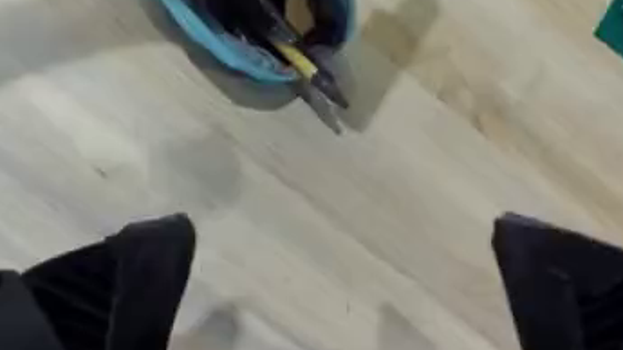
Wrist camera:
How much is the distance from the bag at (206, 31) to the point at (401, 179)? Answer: 0.19 m
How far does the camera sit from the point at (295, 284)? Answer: 0.49 m
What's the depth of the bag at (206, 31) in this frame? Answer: 0.46 m
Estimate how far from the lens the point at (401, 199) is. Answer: 0.52 m
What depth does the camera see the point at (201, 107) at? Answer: 0.50 m
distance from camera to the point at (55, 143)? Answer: 0.48 m
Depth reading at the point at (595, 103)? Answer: 0.56 m
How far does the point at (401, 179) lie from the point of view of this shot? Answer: 0.52 m
